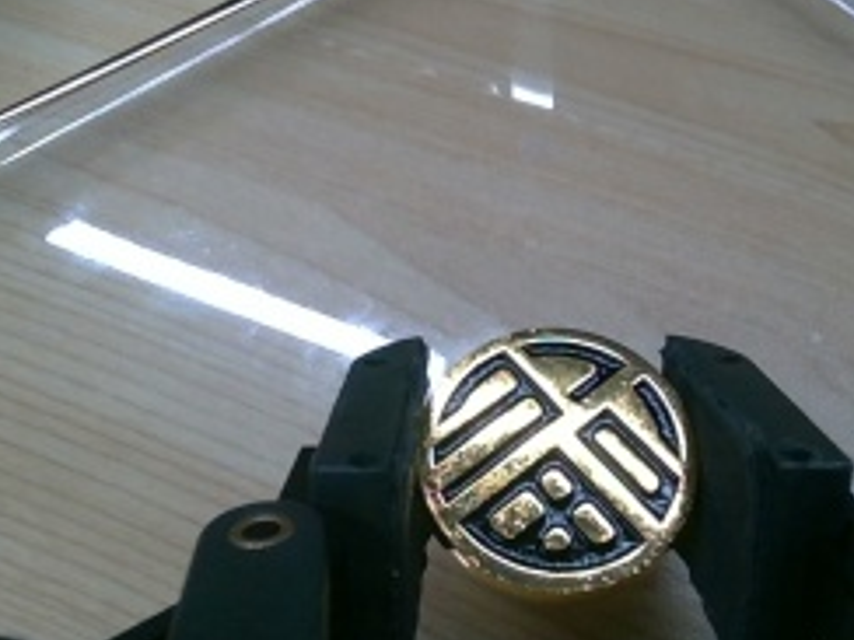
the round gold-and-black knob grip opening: 0.029 metres.
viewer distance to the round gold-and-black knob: 0.084 metres.
